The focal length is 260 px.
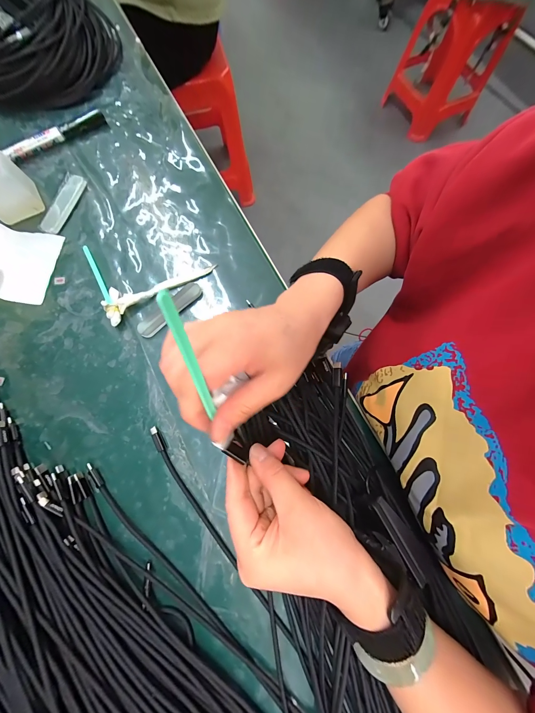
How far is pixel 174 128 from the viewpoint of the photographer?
383 mm

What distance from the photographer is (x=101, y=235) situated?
1.093 feet

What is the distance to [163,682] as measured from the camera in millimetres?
216

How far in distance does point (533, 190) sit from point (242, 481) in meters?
0.263

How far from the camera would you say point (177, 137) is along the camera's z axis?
0.377m

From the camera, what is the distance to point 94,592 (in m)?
0.226

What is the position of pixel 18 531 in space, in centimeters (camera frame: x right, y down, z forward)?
(-21.8, 15.4, 23.0)

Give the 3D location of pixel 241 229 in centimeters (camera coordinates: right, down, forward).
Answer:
(-3.3, -16.3, 33.8)

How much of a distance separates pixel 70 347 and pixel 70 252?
0.409 ft

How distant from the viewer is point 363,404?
0.268 meters

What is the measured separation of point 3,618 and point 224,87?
4.286 ft

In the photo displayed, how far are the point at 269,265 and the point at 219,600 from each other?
0.351 meters

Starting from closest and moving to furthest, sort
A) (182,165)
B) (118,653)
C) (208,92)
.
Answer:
(118,653)
(182,165)
(208,92)

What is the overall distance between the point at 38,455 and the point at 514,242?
448 millimetres

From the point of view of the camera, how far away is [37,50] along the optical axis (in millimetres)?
362

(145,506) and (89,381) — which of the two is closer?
(145,506)

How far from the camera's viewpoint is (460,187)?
18.8 centimetres

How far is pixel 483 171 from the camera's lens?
0.582 feet

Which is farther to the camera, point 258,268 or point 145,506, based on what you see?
point 258,268

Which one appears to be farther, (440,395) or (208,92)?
(208,92)

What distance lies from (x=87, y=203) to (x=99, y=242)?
6.7 cm

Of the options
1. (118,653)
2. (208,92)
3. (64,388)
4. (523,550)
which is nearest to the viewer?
(523,550)

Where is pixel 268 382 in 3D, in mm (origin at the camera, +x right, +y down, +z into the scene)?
(1, 17, 166)
